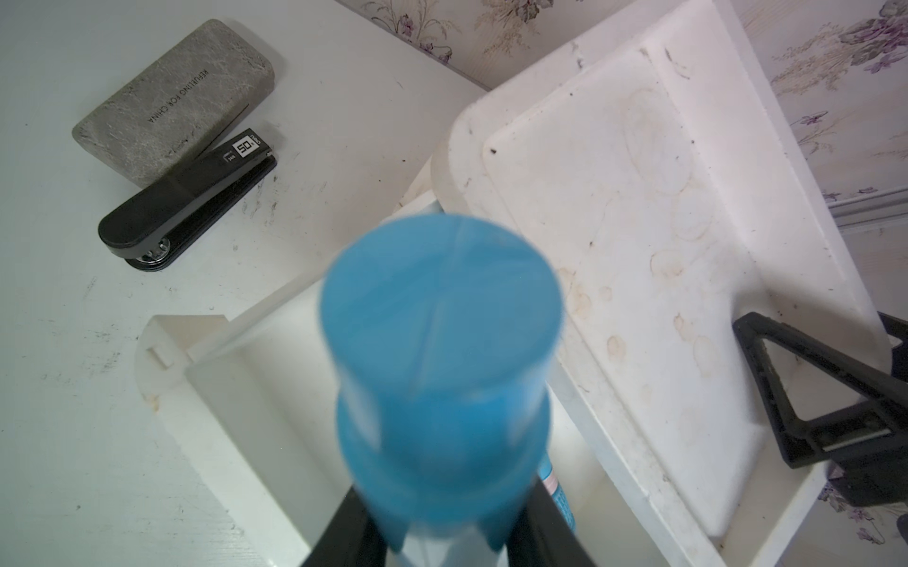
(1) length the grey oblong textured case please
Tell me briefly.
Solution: Probably 15.8 centimetres.
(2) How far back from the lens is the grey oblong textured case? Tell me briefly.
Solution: Somewhere near 27.5 centimetres.
